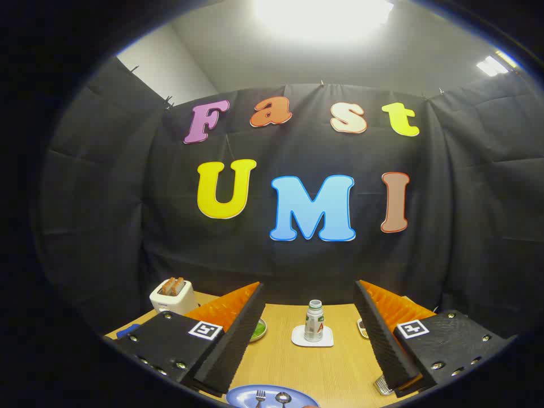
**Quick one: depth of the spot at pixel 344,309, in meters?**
0.628

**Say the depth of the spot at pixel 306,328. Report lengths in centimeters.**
44.4

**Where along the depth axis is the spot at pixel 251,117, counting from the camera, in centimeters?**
81.9

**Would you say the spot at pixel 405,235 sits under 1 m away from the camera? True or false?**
true

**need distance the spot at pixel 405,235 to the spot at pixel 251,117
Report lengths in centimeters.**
95.8

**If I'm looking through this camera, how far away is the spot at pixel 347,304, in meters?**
0.671

